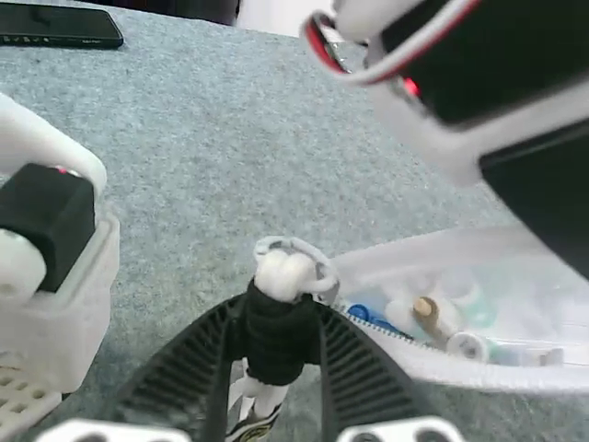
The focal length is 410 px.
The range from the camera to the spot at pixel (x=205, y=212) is 31 cm.
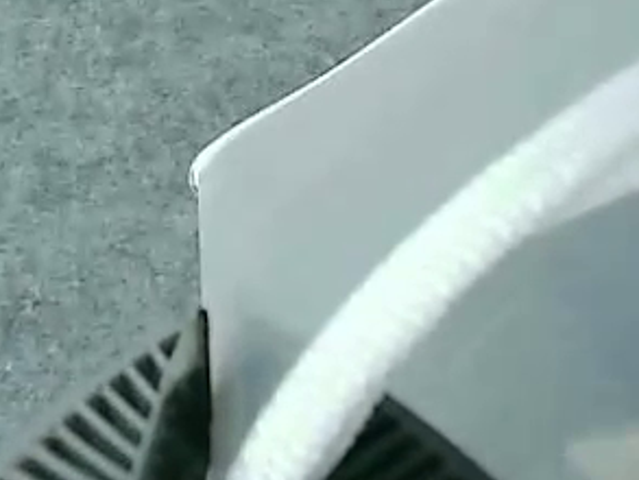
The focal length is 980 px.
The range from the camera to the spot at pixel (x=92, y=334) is 30 cm.
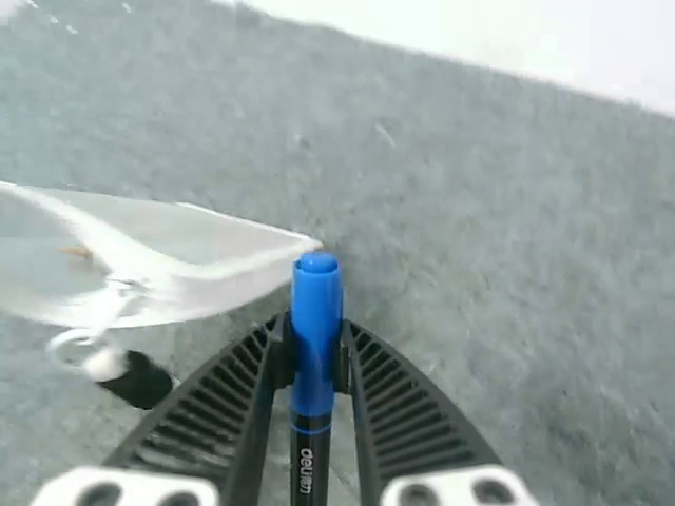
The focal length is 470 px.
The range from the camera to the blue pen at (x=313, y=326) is 12 cm.
